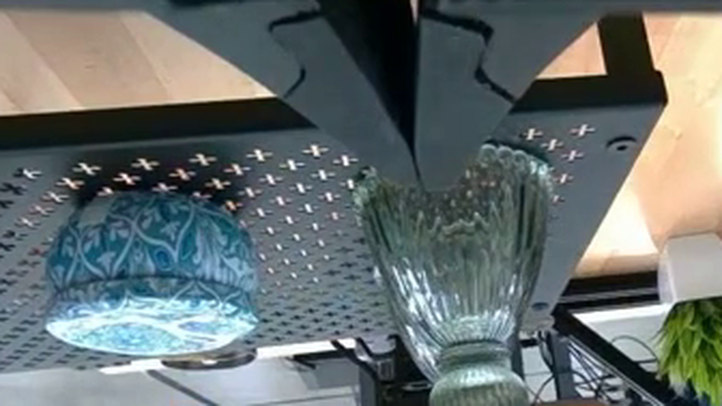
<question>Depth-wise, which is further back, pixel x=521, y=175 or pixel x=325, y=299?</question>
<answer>pixel x=325, y=299</answer>
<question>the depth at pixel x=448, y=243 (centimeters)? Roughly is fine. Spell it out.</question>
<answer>twenty-one centimetres</answer>
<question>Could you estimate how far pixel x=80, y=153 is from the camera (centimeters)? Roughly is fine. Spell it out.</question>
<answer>twenty centimetres</answer>
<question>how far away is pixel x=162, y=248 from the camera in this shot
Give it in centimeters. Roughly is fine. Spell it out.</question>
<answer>twenty-one centimetres</answer>
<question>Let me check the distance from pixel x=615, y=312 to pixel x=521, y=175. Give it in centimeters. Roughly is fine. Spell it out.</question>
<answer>sixty-two centimetres</answer>
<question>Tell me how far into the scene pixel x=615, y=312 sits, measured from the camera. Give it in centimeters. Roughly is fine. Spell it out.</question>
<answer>seventy-six centimetres</answer>
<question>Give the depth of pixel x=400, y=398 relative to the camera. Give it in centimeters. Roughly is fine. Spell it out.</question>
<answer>seventy-one centimetres</answer>
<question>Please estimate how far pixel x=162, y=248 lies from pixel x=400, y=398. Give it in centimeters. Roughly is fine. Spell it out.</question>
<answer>fifty-five centimetres</answer>
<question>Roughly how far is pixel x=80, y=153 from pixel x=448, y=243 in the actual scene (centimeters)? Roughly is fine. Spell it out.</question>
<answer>ten centimetres</answer>
